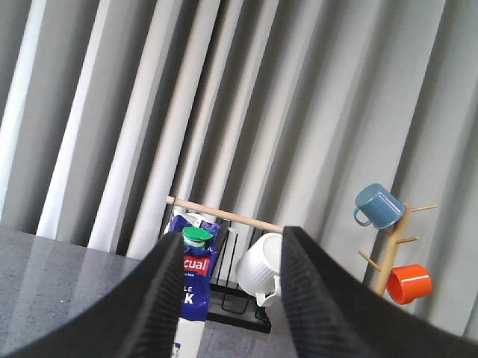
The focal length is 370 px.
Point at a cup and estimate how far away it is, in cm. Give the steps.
Location: (384, 210)
Edge pixels: (358, 194), (393, 223)
Span in pixels = √((393 - 358)² + (223 - 194)²) = 45 px
Real span ≈ 9.3 cm
Depth = focal length × real span / span in pixels = 370 × 9.3 / 45 = 76.5 cm
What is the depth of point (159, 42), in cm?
77.5
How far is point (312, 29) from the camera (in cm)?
83.4
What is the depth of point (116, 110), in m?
0.822
